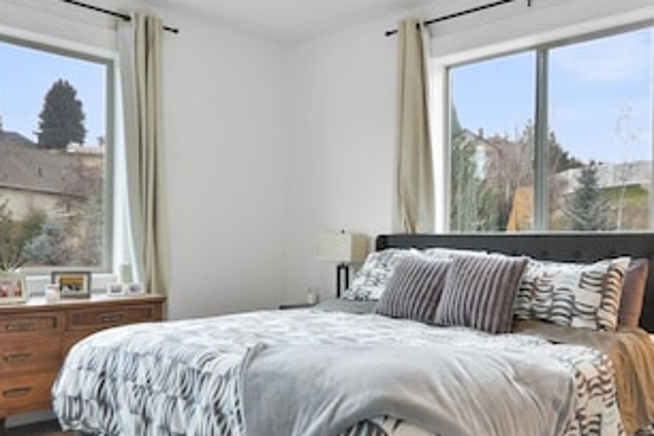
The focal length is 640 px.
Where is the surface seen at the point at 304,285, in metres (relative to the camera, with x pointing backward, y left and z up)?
(-5.65, 0.17, -0.59)

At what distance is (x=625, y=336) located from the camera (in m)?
2.88

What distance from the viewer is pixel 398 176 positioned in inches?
186

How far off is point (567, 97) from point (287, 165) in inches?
104

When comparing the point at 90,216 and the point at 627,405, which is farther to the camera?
the point at 90,216

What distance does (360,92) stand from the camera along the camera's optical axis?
17.2 ft

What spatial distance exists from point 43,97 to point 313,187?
2112 millimetres

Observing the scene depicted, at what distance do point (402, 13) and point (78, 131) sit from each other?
2545 millimetres

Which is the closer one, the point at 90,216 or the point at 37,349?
the point at 37,349

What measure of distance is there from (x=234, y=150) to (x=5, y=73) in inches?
66.7

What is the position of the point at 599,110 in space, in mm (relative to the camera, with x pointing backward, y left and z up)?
(-3933, -1740, 686)

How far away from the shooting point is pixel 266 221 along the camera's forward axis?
5749 mm

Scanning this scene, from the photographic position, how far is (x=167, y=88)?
16.8 ft

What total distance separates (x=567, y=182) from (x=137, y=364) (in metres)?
2.81

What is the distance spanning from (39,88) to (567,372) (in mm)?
4048

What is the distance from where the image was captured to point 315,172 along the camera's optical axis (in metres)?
5.61

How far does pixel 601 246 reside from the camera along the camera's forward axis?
356cm

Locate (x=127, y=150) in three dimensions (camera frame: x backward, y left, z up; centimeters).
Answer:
(-477, 139, 47)

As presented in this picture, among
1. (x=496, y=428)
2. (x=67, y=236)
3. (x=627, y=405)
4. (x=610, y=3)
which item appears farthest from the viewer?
(x=67, y=236)

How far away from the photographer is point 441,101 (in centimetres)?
481

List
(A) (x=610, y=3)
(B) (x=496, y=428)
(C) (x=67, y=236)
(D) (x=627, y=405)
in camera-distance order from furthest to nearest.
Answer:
(C) (x=67, y=236), (A) (x=610, y=3), (D) (x=627, y=405), (B) (x=496, y=428)

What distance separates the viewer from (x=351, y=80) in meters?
5.33

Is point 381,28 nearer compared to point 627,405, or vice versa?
point 627,405
